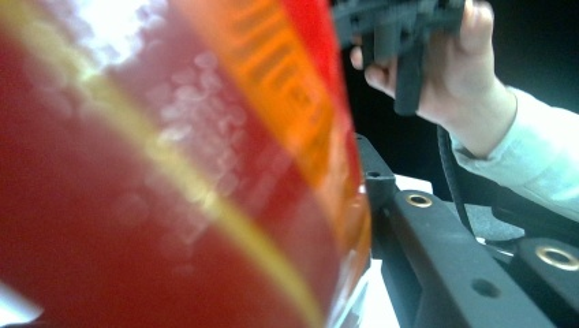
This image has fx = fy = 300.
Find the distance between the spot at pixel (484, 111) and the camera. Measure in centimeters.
Its depth is about 27.3cm.
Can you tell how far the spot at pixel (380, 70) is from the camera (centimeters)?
I'd estimate 27.2cm.
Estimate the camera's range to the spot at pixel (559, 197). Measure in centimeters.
Looks like 29.9cm.
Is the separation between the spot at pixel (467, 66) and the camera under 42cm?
yes
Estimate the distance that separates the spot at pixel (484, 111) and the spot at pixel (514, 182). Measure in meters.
Estimated: 0.091m.
